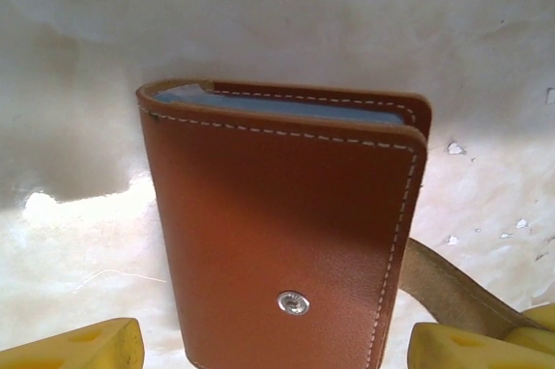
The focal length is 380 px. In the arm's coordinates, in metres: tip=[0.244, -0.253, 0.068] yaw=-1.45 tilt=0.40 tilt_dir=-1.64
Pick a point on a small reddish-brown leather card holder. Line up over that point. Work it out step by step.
Small reddish-brown leather card holder: pixel (279, 244)
Where the gripper would land: (252, 292)
Offset right in the image ≈ 0.006 m
Offset up in the image ≈ 0.018 m
Image right, in the arm's axes = (cos(yaw), sin(yaw)) = (cos(-1.45), sin(-1.45)) = (0.121, -0.993)
Image up, in the arm's axes = (-sin(yaw), cos(yaw)) = (0.993, 0.121)
Move = offset right × image right + offset up × image up = 0.006 × (0.121, -0.993) + 0.018 × (0.993, 0.121) = (0.019, -0.004) m
New position = tip + move = (0.244, -0.253) + (0.019, -0.004) = (0.263, -0.257) m
Distance to move = √(0.019² + (-0.004)²) = 0.019 m
Lined up before moving (within 0.02 m)? 0.019 < 0.02, so yes
